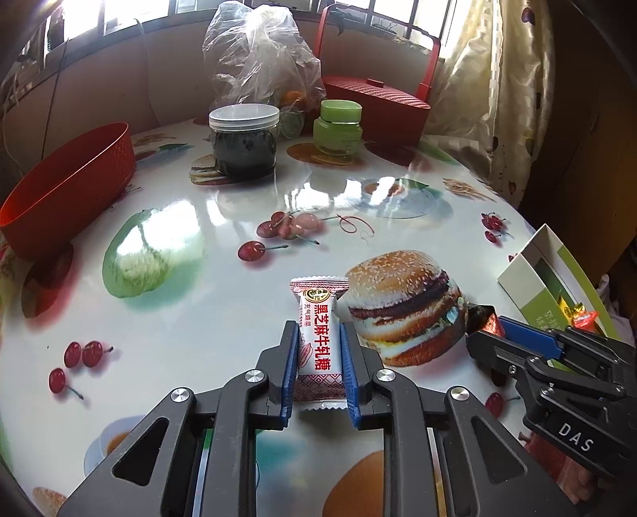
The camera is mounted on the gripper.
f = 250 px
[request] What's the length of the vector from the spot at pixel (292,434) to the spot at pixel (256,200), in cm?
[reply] 17.5 cm
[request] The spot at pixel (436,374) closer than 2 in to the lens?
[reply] no
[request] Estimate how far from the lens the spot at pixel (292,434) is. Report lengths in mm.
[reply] 96 mm
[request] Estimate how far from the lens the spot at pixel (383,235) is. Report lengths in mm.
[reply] 191 mm
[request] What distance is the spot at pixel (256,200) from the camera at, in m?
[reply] 0.198 m
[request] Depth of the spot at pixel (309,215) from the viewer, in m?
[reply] 0.194 m
